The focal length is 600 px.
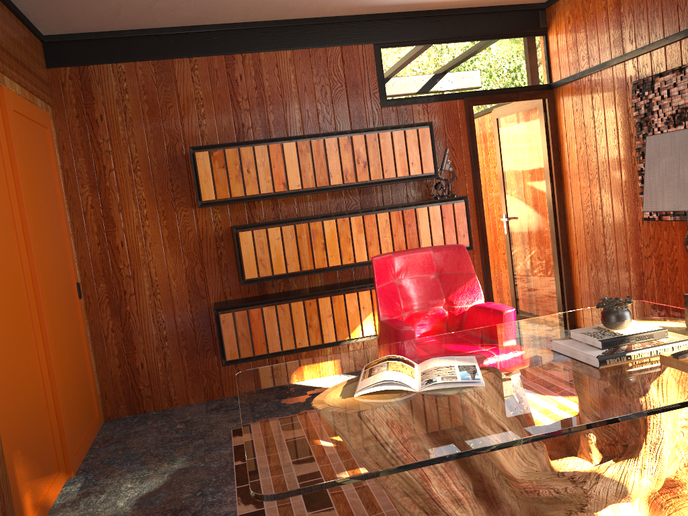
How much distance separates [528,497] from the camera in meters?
1.94

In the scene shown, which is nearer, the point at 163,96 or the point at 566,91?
the point at 163,96

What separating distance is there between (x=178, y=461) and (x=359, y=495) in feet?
3.80

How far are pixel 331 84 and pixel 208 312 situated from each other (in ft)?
6.04

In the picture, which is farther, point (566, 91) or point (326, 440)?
point (566, 91)

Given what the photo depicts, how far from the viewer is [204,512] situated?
262 cm

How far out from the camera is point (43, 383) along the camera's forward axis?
3.05 meters

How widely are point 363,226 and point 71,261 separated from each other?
6.27 ft

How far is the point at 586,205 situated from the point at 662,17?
140cm

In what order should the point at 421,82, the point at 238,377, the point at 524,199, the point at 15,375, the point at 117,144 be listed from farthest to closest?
the point at 524,199 → the point at 421,82 → the point at 117,144 → the point at 15,375 → the point at 238,377

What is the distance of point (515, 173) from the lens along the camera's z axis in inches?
202

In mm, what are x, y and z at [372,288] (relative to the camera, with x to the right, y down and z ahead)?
(198, 212, 4127)

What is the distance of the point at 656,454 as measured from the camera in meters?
2.04

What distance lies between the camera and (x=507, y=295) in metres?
5.89

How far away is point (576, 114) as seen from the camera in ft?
14.4

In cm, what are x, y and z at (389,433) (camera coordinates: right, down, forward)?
(12, 48, 162)

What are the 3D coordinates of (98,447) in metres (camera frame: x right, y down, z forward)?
(-1.48, 1.14, 3.59)

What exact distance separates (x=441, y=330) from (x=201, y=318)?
174 centimetres

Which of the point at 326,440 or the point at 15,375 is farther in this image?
the point at 15,375

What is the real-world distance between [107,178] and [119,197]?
0.48 ft

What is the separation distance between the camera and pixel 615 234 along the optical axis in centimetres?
416

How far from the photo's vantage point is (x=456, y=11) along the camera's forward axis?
4.40 metres

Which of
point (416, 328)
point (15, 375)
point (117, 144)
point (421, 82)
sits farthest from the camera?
point (421, 82)
